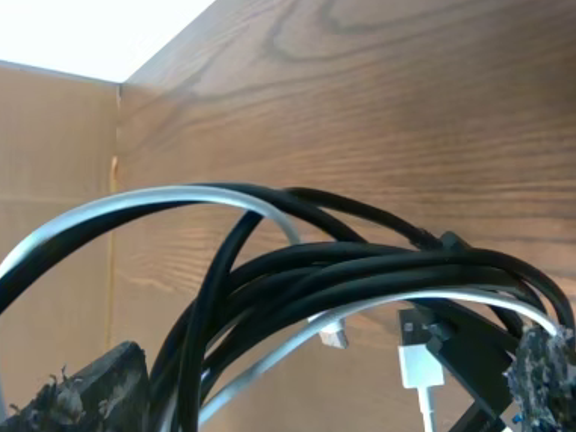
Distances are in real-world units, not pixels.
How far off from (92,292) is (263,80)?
568 mm

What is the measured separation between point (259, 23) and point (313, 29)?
0.325 feet

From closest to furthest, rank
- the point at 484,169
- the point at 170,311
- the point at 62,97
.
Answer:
the point at 484,169 → the point at 170,311 → the point at 62,97

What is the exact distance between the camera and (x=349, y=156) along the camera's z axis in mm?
367

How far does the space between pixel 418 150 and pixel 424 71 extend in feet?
0.167

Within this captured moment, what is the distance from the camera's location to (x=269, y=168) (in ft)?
1.511

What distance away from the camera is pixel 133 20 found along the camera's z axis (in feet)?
2.092

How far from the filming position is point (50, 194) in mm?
837

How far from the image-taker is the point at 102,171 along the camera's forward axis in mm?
882

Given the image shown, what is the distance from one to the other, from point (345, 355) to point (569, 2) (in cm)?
26.5

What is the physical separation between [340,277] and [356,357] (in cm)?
25.3

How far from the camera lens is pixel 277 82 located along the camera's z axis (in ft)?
1.497

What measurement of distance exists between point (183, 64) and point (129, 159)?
245mm

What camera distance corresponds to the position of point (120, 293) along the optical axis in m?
0.840

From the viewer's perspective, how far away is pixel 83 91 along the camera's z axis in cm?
85.9

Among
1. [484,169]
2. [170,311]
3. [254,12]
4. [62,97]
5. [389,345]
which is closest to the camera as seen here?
[484,169]

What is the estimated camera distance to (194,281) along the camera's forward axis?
1.949ft

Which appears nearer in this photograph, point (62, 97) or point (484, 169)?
point (484, 169)

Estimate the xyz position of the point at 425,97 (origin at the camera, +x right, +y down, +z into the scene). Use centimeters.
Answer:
(8.8, -7.6, 30.8)

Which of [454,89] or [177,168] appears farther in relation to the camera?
[177,168]

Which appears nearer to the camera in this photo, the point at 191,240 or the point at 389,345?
the point at 389,345

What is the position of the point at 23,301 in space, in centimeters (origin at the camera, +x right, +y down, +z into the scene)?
(-42.7, 13.8, 81.9)

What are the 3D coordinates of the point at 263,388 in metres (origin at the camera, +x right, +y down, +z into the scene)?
(-0.022, 0.159, 0.455)
